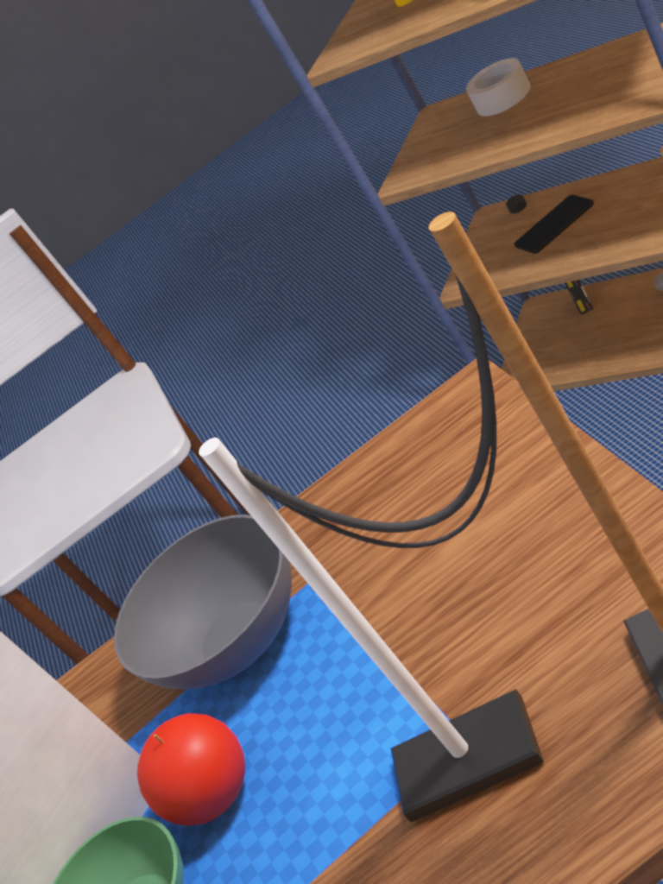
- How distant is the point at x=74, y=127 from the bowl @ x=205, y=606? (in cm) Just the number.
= 342.6
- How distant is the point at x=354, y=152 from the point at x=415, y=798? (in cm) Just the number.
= 312.5
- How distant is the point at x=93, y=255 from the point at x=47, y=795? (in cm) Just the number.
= 362.3
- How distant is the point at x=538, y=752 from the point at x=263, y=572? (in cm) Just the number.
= 36.0
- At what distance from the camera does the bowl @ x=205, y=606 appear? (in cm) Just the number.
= 105.7
